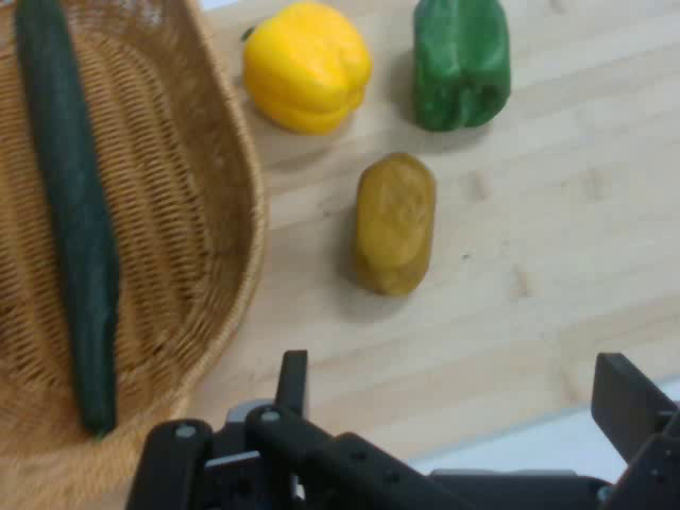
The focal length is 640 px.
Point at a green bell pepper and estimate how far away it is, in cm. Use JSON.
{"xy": [461, 89], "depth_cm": 40.9}
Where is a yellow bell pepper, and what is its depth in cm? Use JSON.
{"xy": [308, 64], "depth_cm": 39.1}
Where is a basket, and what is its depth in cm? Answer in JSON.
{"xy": [177, 162], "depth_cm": 44.1}
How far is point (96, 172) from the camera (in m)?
0.413
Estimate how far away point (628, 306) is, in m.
0.401
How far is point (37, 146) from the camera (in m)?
0.417
